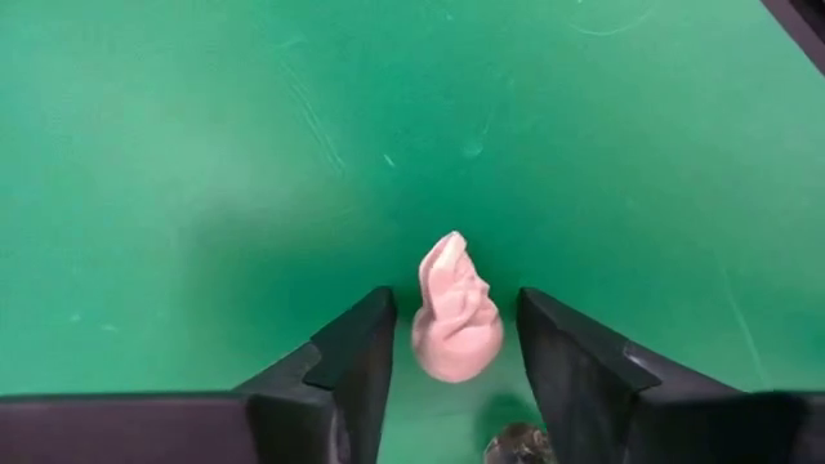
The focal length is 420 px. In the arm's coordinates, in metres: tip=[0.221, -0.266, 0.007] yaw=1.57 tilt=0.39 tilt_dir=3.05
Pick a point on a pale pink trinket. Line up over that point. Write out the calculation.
Pale pink trinket: pixel (454, 316)
Where the gripper would land: (455, 308)
Offset right in the picture ≈ -0.002 m
Offset up in the picture ≈ 0.000 m
Picture right, in the arm's axes = (cos(yaw), sin(yaw)) = (cos(1.57), sin(1.57)) = (0.001, 1.000)
Picture up, in the arm's axes = (-sin(yaw), cos(yaw)) = (-1.000, 0.001)
Move = offset right × picture right + offset up × picture up = -0.002 × (0.001, 1.000) + 0.000 × (-1.000, 0.001) = (0.000, -0.002) m
Goal = tip + move = (0.221, -0.266) + (0.000, -0.002) = (0.221, -0.268) m
Distance to move = √(0.000² + (-0.002)²) = 0.002 m
Already lined up (within 0.02 m)? 0.002 < 0.02, so yes
